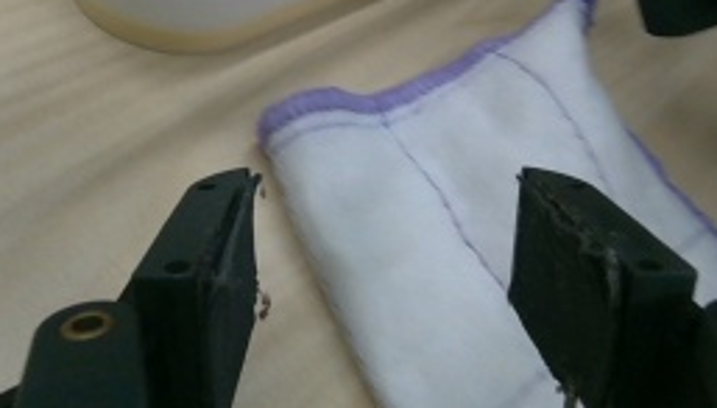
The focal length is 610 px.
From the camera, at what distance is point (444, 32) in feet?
0.696

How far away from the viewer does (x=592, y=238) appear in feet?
0.253

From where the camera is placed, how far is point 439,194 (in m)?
0.177

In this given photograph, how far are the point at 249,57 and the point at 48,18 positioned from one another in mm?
58

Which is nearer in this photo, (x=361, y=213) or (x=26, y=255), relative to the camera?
(x=26, y=255)

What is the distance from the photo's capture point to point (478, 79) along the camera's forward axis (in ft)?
0.664

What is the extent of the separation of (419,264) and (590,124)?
8.2 centimetres

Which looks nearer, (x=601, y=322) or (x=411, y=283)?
(x=601, y=322)

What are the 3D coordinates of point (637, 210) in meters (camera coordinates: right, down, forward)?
(0.088, 0.002, 0.194)

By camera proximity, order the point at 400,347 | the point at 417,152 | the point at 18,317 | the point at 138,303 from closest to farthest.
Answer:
the point at 138,303 → the point at 18,317 → the point at 400,347 → the point at 417,152

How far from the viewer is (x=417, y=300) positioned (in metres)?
0.158

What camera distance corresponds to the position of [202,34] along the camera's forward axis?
6.62 inches

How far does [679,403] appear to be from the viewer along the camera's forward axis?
0.071 metres

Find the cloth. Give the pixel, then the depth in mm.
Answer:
(447,199), 177 mm

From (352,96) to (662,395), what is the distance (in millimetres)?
129

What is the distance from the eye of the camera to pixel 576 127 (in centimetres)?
19.9

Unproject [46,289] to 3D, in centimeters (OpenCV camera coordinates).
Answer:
(-6.9, 1.9, 13.3)

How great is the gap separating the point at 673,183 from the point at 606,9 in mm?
83
